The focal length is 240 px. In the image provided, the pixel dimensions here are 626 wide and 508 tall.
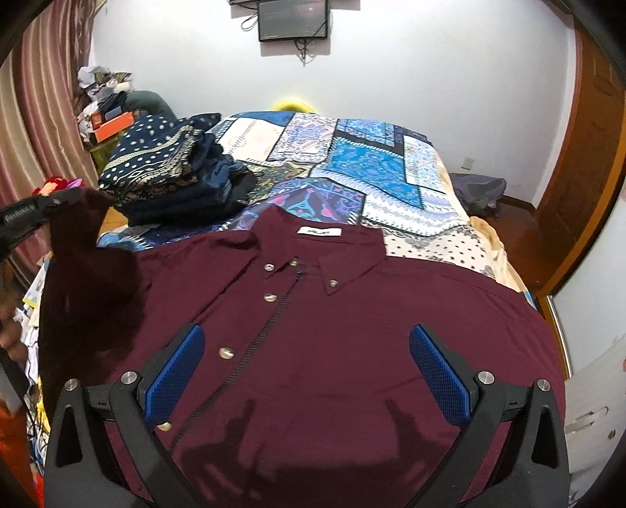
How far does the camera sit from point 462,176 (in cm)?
126.8

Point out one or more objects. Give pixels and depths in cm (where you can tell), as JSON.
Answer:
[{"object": "raised sleeve", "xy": [86, 281]}, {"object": "maroon button shirt", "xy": [333, 332], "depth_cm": 23.9}, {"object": "wooden door", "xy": [587, 156]}, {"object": "TV", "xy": [294, 19]}, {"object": "patchwork bedspread", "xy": [372, 164], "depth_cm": 62.3}]

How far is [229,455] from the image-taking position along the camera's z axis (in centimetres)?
11.4

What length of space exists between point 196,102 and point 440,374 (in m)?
1.867

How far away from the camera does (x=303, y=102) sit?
1301mm

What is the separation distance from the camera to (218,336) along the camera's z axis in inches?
8.99

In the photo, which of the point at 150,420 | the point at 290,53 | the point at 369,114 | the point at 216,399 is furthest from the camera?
the point at 369,114

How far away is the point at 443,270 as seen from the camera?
0.289 m

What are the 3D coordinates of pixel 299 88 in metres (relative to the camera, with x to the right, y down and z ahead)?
(-0.034, -1.066, 1.228)

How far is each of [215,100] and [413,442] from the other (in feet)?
6.008

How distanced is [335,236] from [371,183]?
0.253 metres

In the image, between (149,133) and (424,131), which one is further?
(424,131)

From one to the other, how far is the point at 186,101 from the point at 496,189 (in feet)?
7.279

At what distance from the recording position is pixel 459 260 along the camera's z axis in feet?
1.004

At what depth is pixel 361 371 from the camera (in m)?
0.195

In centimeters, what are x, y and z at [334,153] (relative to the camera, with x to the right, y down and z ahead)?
(8.6, -30.2, 63.9)

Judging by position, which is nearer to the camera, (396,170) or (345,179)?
(345,179)

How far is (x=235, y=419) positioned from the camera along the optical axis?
0.146 m
